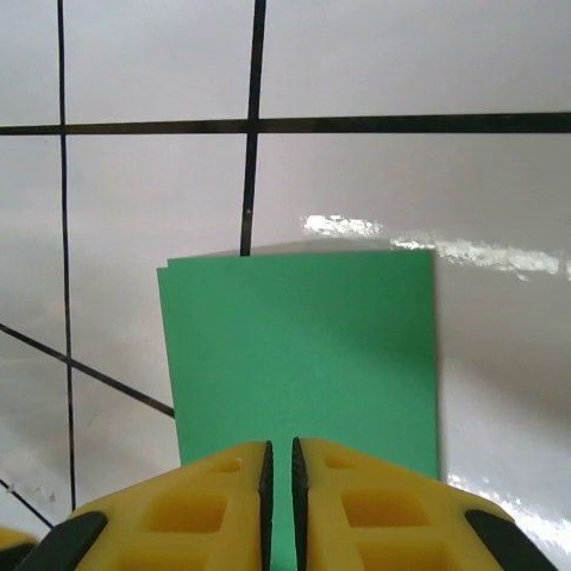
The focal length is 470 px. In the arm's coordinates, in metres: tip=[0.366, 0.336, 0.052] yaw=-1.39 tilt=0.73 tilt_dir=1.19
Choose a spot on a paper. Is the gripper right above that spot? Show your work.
Paper: at (303, 356)
Spot straight below the gripper: (369, 408)
Error right in the picture ≈ -0.020 m
Error up in the picture ≈ 0.012 m
Picture right, in the arm's axes = (cos(yaw), sin(yaw)) = (cos(-1.39), sin(-1.39)) = (0.180, -0.984)
Picture up, in the arm's axes = (-sin(yaw), cos(yaw)) = (0.984, 0.180)
Move = error right × picture right + error up × picture up = -0.020 × (0.180, -0.984) + 0.012 × (0.984, 0.180) = (0.008, 0.022) m
New position = tip + move = (0.366, 0.336) + (0.008, 0.022) = (0.374, 0.358) m
Distance to move = √(0.008² + 0.022²) = 0.023 m
Lined up (within 0.02 m)? 0.023 ≥ 0.02, so no
